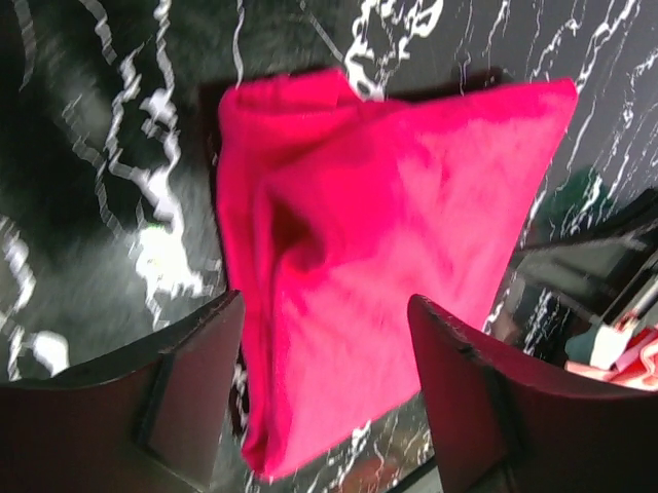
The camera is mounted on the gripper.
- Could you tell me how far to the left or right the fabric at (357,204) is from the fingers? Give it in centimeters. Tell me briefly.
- Relative to the jaws, the side-to-side position of the fabric at (357,204) is 1.2 centimetres right.
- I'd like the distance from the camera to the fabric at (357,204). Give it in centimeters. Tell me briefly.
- The fabric at (357,204) has a depth from the camera of 16.0 centimetres.
